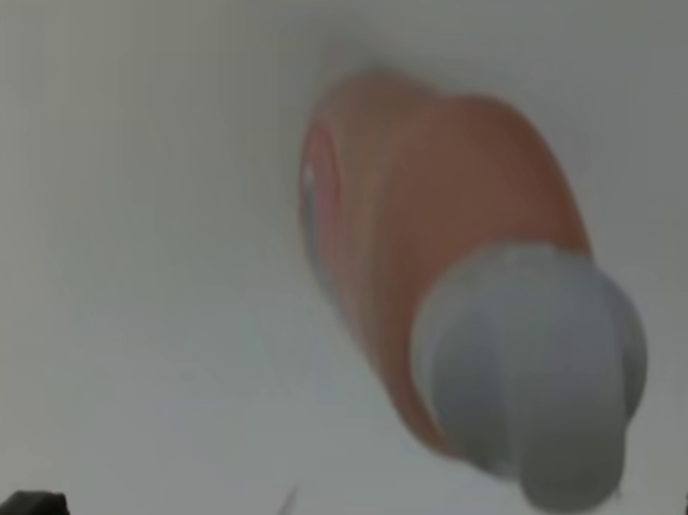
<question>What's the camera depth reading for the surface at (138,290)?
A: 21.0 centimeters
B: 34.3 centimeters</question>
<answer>A</answer>
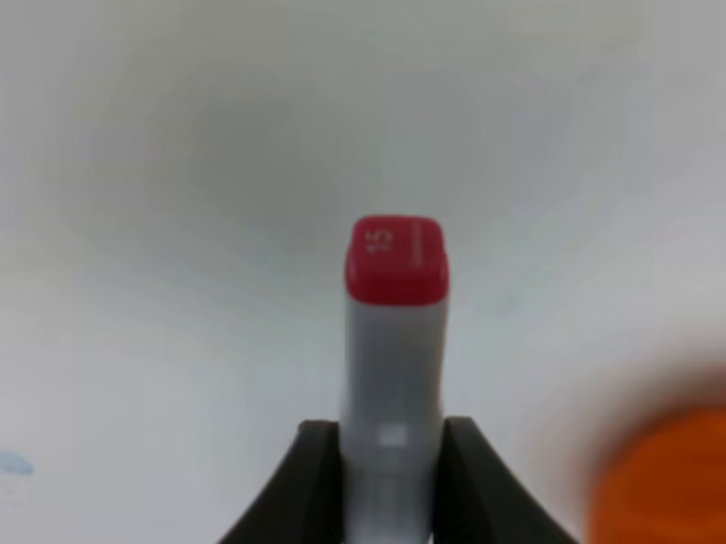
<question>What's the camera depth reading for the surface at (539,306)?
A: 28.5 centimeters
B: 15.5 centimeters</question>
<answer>B</answer>
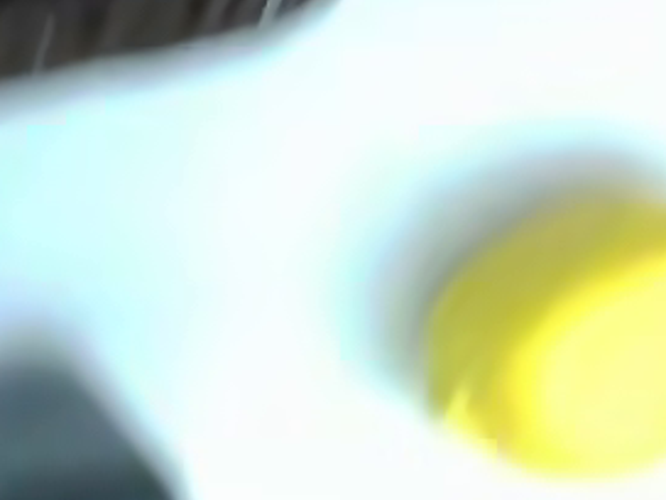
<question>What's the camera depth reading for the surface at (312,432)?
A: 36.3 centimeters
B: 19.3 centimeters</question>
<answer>A</answer>
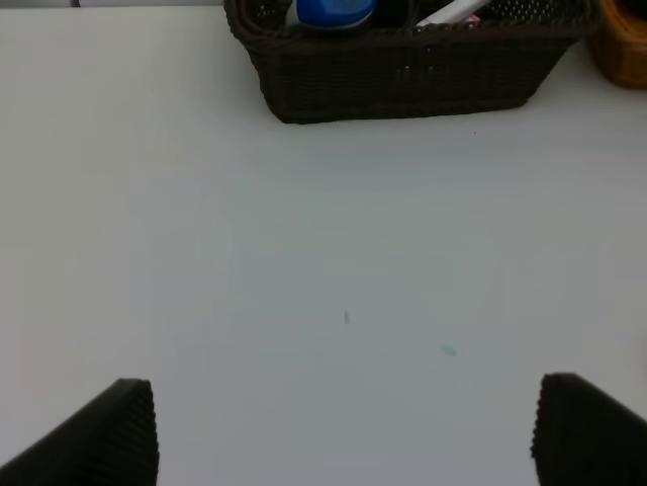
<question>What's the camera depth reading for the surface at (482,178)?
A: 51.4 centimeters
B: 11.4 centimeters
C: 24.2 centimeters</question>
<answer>A</answer>
